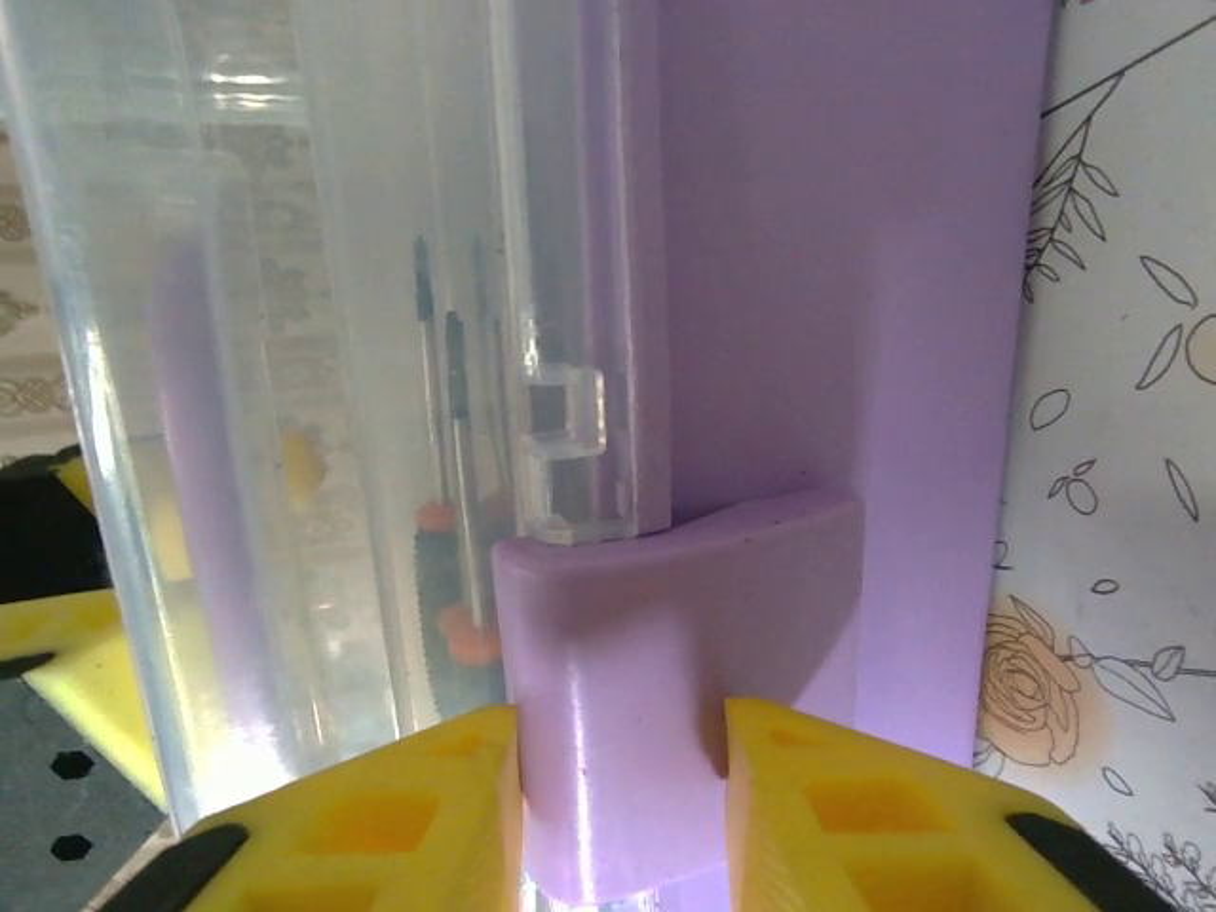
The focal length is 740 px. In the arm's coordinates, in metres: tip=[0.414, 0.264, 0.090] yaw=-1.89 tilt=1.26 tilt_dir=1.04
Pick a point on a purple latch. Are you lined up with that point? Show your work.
Purple latch: pixel (665, 627)
Going straight down, the gripper lands at: (889, 679)
Offset right in the picture ≈ 0.010 m (measured parallel to the ground, though from here the point appears left of the landing spot)
Offset up in the picture ≈ 0.019 m
Picture right, in the arm's axes = (cos(yaw), sin(yaw)) = (cos(-1.89), sin(-1.89)) = (-0.314, -0.949)
Picture up, in the arm's axes = (-sin(yaw), cos(yaw)) = (0.949, -0.314)
Move = offset right × picture right + offset up × picture up = 0.010 × (-0.314, -0.949) + 0.019 × (0.949, -0.314) = (0.015, -0.015) m
New position = tip + move = (0.414, 0.264) + (0.015, -0.015) = (0.429, 0.249) m
Distance to move = √(0.015² + (-0.015)²) = 0.021 m
Lined up (within 0.02 m)? 0.021 ≥ 0.02, so no
